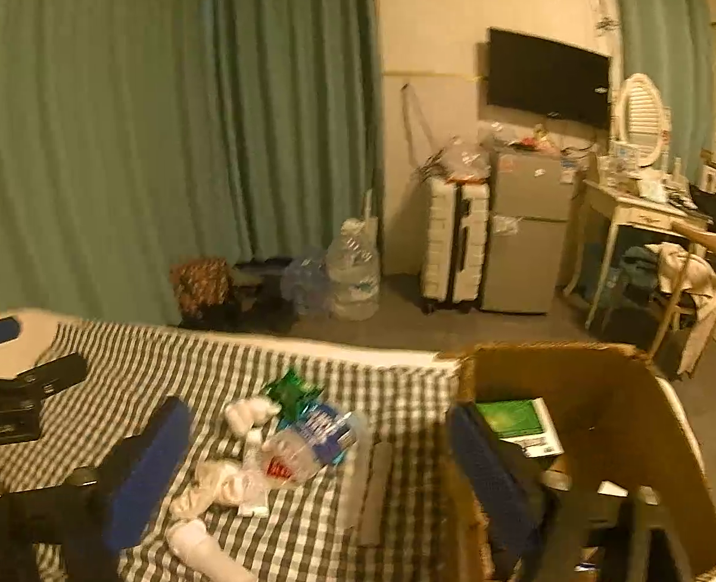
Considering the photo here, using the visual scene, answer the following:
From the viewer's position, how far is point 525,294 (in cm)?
173.0

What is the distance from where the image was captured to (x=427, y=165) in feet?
6.18

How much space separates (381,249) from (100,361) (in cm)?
174.9

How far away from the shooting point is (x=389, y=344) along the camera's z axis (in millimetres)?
1595

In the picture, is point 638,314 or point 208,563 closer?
point 208,563

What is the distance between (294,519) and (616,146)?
84.95 inches

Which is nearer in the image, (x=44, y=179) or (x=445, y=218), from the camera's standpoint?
(x=44, y=179)

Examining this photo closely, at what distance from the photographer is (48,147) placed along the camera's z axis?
0.76m

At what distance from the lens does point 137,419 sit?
1.437 ft

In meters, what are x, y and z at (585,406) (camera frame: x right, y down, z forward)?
(0.283, 0.137, 0.374)

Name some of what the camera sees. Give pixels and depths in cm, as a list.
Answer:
- green booklet [519,420]: 33.9 cm
- cylinder [209,557]: 26.3 cm
- bottle [322,432]: 37.1 cm
- cardboard box [620,426]: 33.5 cm

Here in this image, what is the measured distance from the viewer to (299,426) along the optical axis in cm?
37.7

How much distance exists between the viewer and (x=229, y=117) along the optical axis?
187.2 cm

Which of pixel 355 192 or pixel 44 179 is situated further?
pixel 355 192

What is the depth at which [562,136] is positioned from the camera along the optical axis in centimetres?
165.7

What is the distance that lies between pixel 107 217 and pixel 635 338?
96.06 inches

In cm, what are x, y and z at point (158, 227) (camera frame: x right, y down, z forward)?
(-88.2, -29.0, 146.2)

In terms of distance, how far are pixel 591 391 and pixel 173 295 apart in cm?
163.3
